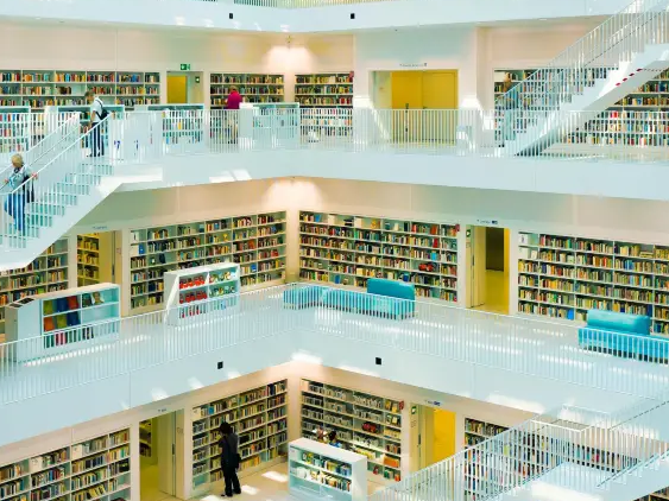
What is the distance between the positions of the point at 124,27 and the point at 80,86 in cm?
134

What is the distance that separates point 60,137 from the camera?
1587 cm

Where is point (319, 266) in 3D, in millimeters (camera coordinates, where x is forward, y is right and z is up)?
(22526, -319, -333)

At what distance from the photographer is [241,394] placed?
19993 mm

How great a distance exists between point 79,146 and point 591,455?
8318mm

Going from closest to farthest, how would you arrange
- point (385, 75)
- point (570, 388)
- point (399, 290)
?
point (570, 388)
point (399, 290)
point (385, 75)

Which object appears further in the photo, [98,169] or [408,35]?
[408,35]

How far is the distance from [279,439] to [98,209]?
5.65 meters

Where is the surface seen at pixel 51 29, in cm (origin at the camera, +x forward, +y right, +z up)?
(1874, -486, 381)

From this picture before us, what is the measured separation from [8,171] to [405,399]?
25.9 ft

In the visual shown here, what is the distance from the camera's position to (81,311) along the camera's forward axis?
16575mm

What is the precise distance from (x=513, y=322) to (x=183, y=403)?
5914mm

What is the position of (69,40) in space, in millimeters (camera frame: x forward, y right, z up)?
(19063, -4635, 3670)

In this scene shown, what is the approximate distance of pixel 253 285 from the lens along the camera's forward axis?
2208 centimetres

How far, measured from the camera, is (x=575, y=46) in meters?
18.6

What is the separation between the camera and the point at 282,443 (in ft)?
68.4

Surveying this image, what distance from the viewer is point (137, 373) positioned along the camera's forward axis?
50.5 feet

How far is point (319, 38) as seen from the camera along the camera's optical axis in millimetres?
23234

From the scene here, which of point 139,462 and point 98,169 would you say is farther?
point 139,462

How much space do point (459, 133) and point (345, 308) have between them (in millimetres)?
3576

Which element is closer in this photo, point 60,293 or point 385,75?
point 60,293

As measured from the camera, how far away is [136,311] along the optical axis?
19.9 metres

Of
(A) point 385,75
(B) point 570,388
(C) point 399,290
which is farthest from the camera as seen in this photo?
(A) point 385,75
